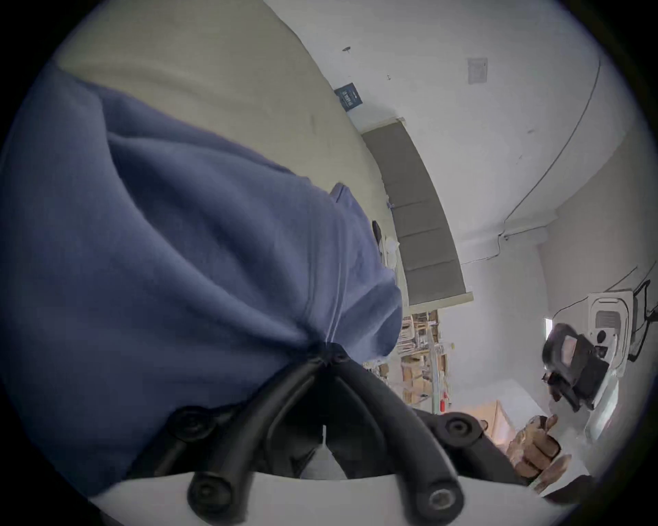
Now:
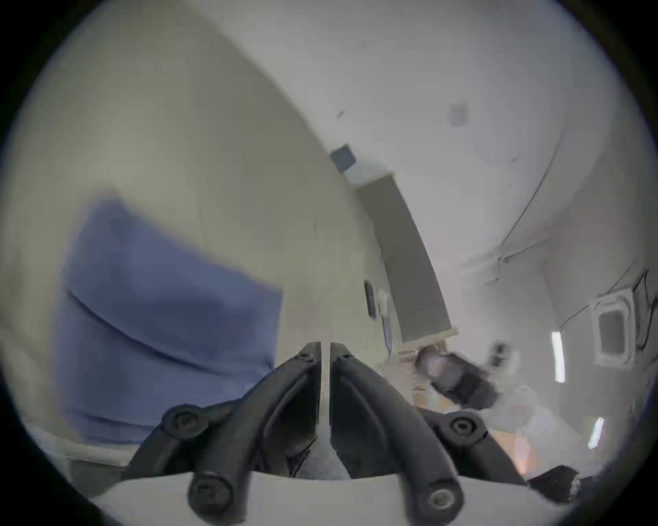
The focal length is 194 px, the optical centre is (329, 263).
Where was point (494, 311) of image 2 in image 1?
[490, 287]
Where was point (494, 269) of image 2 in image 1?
[493, 245]
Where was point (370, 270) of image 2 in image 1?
[378, 211]
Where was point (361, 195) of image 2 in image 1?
[366, 139]
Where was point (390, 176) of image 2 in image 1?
[400, 122]
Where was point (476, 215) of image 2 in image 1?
[483, 184]
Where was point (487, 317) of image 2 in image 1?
[483, 293]
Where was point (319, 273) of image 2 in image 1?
[316, 174]
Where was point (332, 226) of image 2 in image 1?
[334, 143]
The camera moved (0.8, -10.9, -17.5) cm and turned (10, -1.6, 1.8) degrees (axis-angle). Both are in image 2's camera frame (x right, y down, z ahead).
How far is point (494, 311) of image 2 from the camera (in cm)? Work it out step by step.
Match in image 1: (490, 287)
Lens distortion: too large to triangulate
Estimated depth ≈ 410.0 cm
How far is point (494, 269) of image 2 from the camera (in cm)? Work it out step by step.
Match in image 1: (493, 245)
Lens distortion: too large to triangulate
Estimated depth ≈ 441.5 cm
